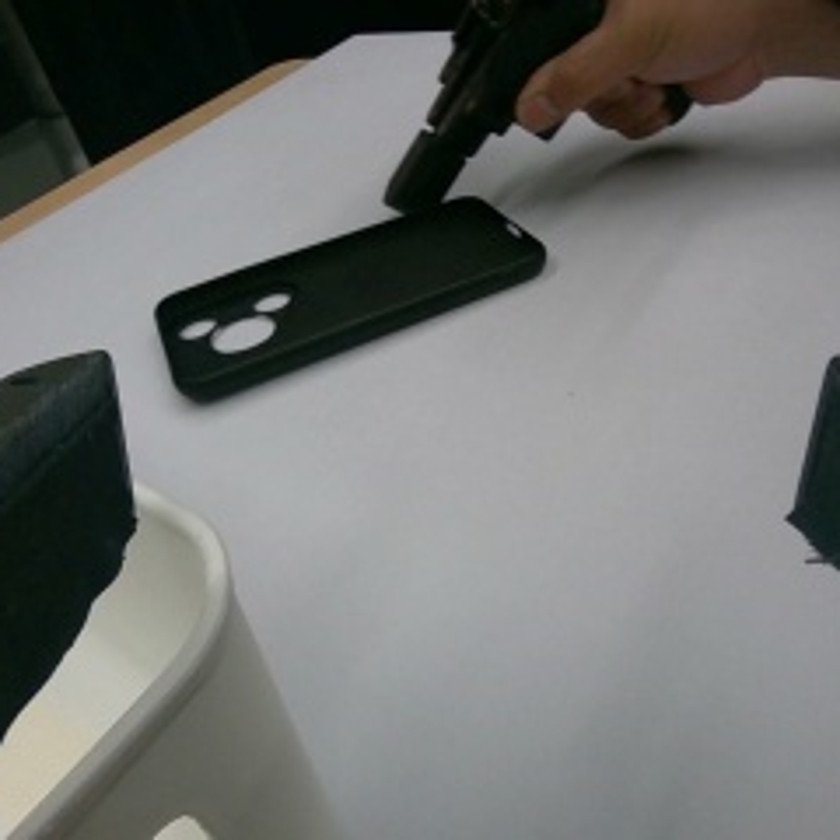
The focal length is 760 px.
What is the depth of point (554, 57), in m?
0.320
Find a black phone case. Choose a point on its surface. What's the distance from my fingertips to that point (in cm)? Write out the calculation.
Where the fingertips would meet: at (481, 464), depth ≈ 11.2 cm
Black phone case: at (337, 292), depth ≈ 34.4 cm
Ahead = object depth - fingertip depth = 34.4 - 11.2 = 23.2 cm
Right of the fingertips ≈ -4.3 cm
Down from the fingertips ≈ -6.4 cm
Distance = √(ahead² + right² + down²) = √(23.2² + (-4.3)² + (-6.4)²) = 24.4 cm
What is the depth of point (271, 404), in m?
0.293
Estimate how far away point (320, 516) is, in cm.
24.3
